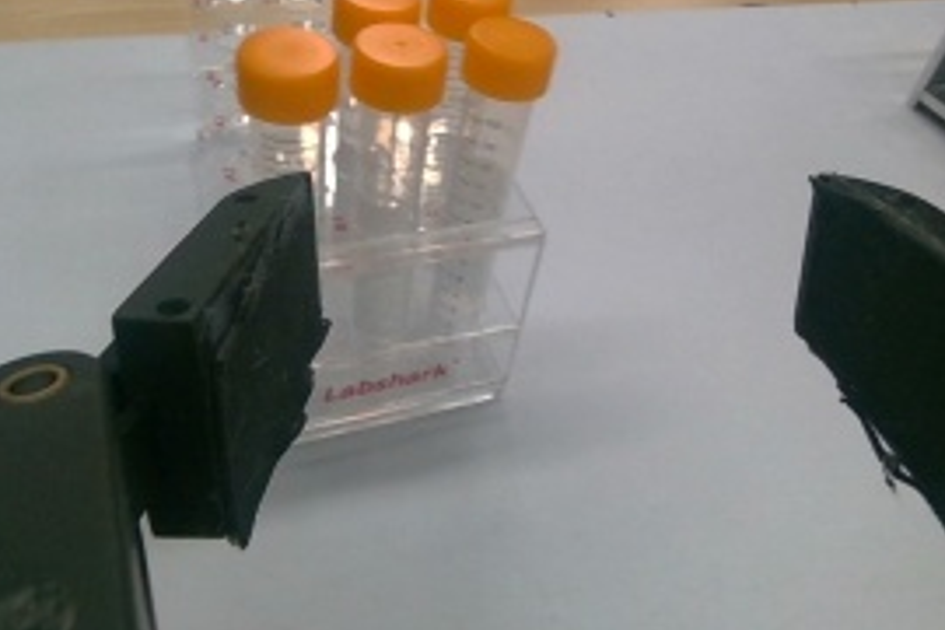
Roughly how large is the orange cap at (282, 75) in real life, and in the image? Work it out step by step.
Real span ~ 1.9 cm
Opposite edges: (239, 75), (337, 75)
Span in pixels = 337 - 239 = 98 px
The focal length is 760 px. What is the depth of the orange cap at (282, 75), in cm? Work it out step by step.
Distance = focal length * real span / span in pixels = 760 * 1.9 / 98 = 14.7 cm
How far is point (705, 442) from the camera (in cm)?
24.0
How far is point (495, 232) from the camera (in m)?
0.194
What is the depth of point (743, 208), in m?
0.336
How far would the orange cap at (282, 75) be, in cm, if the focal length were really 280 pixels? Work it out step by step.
Distance = focal length * real span / span in pixels = 280 * 1.9 / 98 = 5.4 cm
